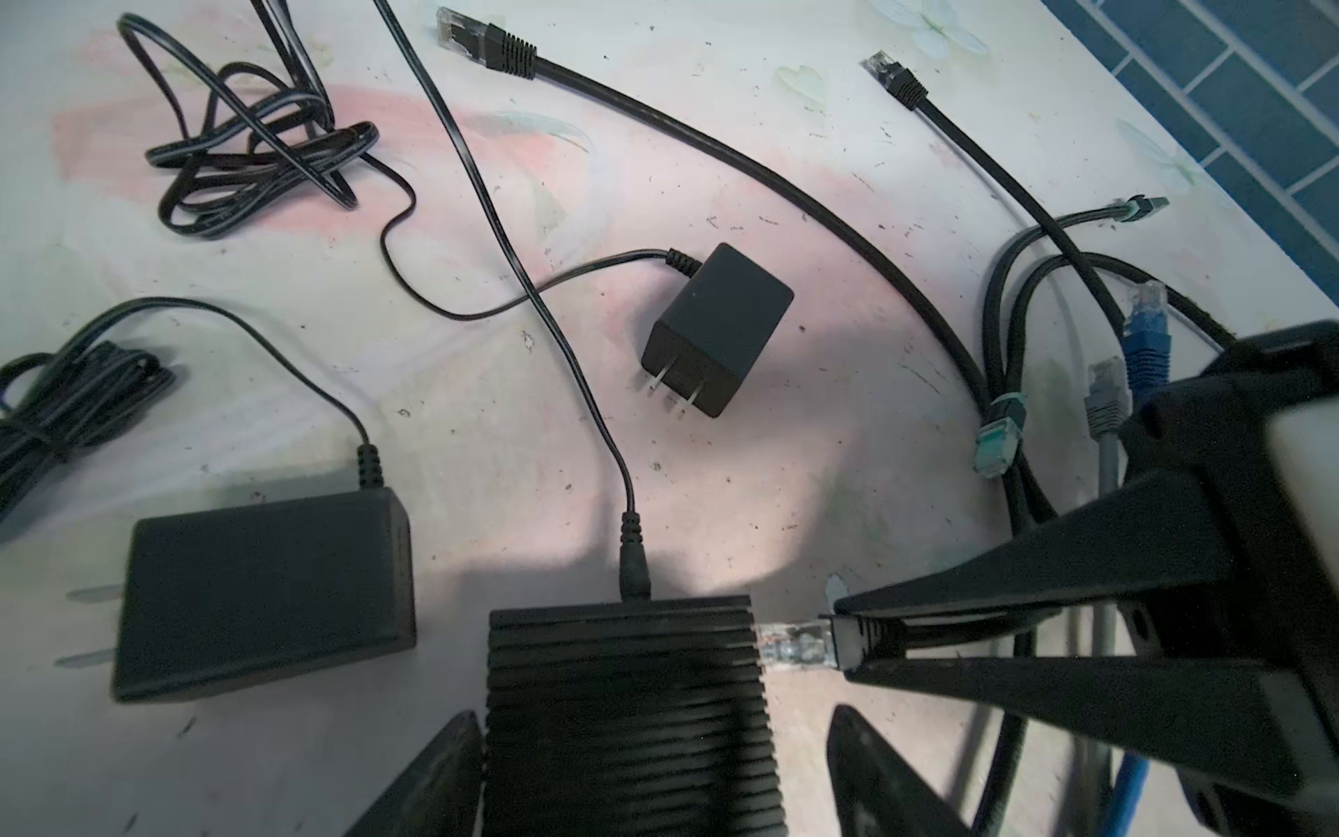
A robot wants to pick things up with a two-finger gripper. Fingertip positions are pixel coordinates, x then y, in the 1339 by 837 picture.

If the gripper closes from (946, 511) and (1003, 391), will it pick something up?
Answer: Yes

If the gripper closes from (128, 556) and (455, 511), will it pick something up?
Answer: Yes

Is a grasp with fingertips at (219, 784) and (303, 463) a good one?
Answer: Yes

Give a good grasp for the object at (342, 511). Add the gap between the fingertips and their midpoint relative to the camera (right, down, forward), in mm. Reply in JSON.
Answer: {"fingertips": [[303, 732], [306, 484]], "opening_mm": 58, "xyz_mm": [-87, 33, 118]}

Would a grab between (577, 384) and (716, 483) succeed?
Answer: No

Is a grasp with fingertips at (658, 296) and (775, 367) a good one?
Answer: Yes

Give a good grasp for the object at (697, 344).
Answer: [[651, 299], [771, 387]]

